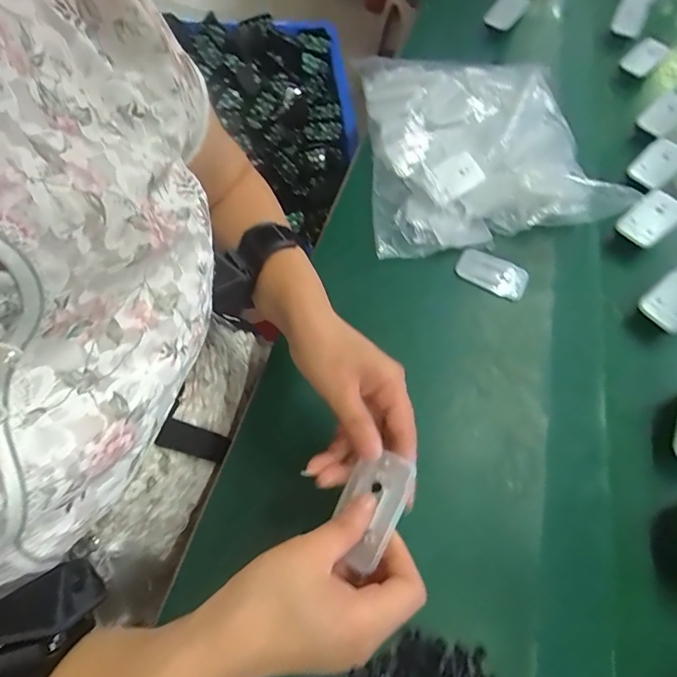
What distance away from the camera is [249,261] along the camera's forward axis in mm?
350

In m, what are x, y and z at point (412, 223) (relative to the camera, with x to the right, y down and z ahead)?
(0.078, -0.120, 0.458)

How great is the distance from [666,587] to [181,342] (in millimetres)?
373

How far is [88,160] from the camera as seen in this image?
0.189 m

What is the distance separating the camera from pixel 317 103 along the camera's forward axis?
757 millimetres

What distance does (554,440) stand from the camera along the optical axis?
36.3 centimetres

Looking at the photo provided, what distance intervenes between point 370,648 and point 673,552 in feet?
0.816

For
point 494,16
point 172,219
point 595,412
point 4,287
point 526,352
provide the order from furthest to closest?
point 494,16 > point 526,352 > point 595,412 > point 172,219 > point 4,287

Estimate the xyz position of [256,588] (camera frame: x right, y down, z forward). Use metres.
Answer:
(-0.040, 0.123, 0.215)

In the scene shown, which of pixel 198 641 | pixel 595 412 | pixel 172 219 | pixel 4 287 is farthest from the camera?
pixel 595 412

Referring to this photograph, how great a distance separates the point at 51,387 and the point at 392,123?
0.465 metres

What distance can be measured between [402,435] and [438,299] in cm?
21.0

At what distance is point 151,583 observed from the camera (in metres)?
0.346

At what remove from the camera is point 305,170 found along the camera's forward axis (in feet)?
2.307

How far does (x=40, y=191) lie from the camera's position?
0.167 m

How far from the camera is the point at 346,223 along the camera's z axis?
539 millimetres

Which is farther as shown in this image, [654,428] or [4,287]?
[654,428]

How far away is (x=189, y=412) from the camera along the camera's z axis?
0.346 metres

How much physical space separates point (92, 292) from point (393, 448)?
0.626 ft

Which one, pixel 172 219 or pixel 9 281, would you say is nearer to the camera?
pixel 9 281

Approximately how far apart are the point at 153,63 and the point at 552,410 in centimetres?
37.9

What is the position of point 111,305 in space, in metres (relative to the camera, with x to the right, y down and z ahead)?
(-0.114, -0.016, 0.219)
